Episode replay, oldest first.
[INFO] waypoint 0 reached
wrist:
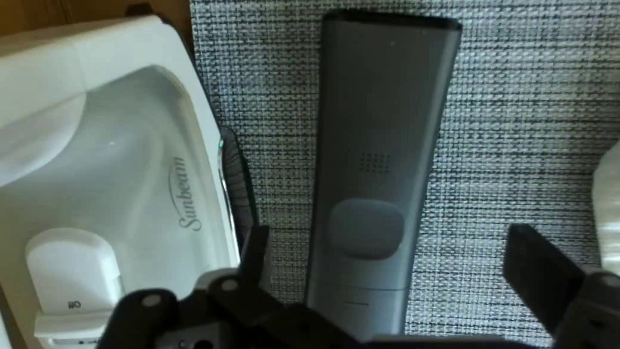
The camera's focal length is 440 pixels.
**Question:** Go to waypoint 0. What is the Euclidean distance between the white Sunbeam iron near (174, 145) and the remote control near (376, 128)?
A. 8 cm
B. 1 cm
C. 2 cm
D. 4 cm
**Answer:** A

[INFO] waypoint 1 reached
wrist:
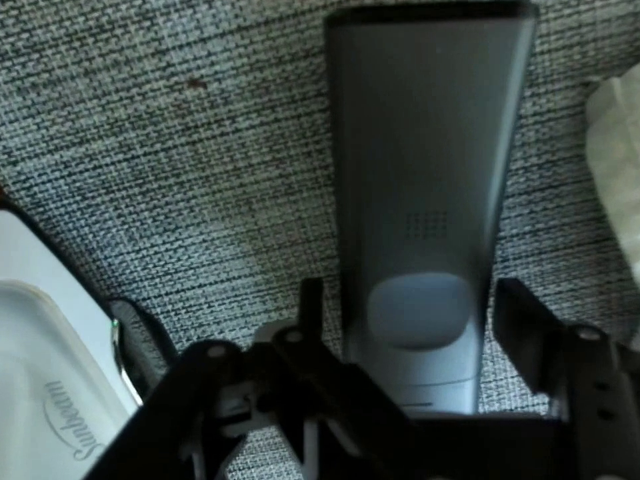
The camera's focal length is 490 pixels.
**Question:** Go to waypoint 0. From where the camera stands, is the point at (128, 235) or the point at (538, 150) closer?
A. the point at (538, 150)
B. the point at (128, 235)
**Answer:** B

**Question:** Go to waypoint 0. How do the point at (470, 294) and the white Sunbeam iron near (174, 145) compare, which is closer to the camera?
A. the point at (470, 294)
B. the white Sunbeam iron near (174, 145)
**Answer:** B

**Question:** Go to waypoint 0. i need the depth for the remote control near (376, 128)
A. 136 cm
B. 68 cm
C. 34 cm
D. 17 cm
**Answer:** D

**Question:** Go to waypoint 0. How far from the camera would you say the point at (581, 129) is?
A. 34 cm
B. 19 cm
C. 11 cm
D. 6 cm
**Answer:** B

